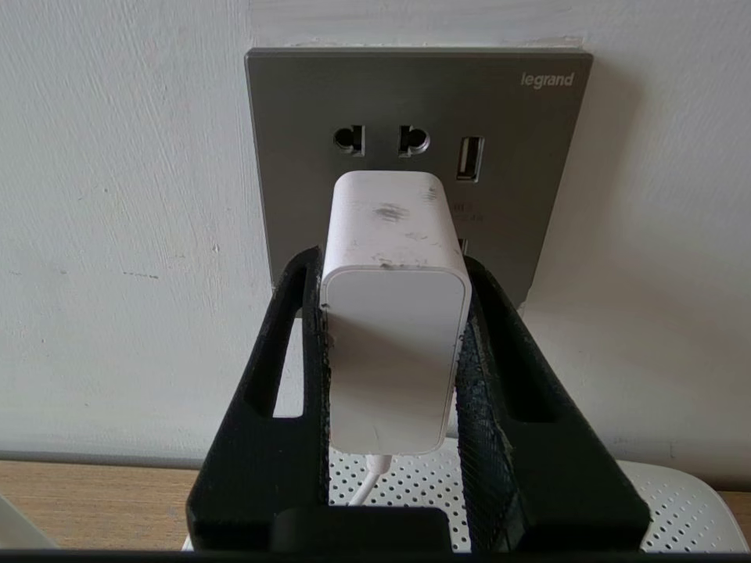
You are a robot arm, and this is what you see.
I need the length of the adapter at (397,313). Measure in centimetres. Round it. Just the number.
=> 7
How wide is the adapter at (397,313) where the fingers would close on it, in centimetres? Round it. Just the number.
=> 3
The adapter at (397,313) to the dark grey wall socket at (418,94), how far, in centimetres? Round it. Just the number.
=> 6
For this image, determine the depth of the dark grey wall socket at (418,94). Measure in centimetres. Round it. Just the number.
=> 13
